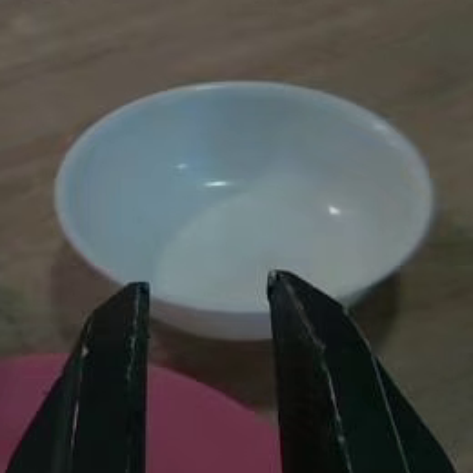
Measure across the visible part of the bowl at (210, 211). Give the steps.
Physical size ≈ 15.1 cm
Edge pixels: (57, 211), (432, 211)
Apparent size = 432 - 57 = 375 px
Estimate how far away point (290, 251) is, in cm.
34.1
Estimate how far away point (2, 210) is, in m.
0.381
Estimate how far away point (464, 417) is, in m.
0.270
